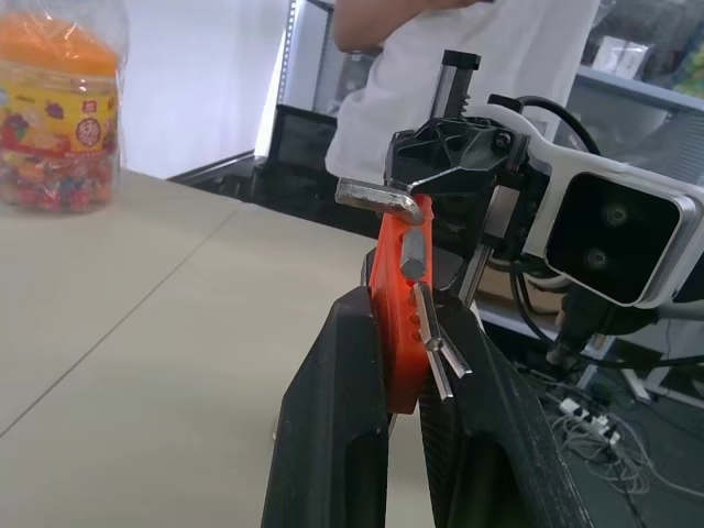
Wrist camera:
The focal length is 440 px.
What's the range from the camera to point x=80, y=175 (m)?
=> 0.516m
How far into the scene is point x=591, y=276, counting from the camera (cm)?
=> 15.7cm
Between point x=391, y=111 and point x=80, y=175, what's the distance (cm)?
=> 50.5cm
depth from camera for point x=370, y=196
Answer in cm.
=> 8.8cm
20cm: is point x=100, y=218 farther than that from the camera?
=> Yes
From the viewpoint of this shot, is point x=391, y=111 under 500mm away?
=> No
